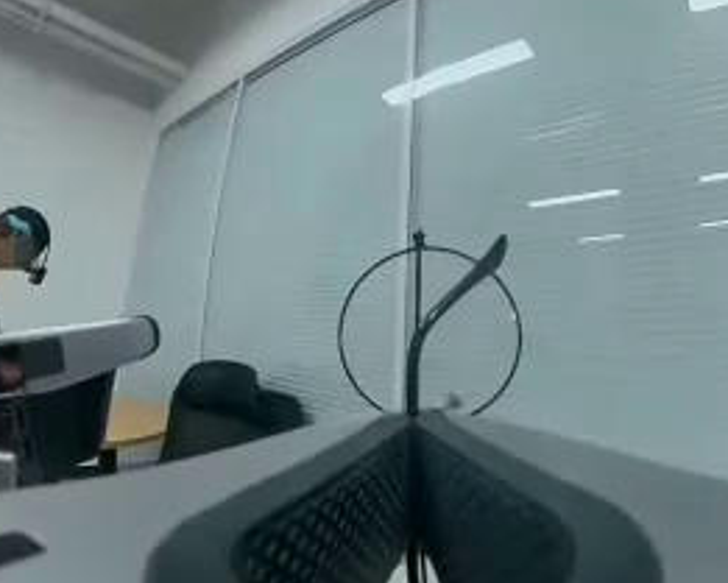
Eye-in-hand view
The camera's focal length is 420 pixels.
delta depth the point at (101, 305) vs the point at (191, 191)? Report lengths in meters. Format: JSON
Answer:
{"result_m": 0.37}
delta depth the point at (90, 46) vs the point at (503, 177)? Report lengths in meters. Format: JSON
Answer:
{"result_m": 1.23}
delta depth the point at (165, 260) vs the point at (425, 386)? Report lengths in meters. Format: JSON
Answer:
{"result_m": 1.18}
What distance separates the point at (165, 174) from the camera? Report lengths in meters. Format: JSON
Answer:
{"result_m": 2.48}
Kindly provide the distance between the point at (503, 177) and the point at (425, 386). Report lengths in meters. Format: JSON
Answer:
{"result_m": 0.56}
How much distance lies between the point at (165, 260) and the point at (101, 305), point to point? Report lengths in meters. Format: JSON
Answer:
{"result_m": 0.70}
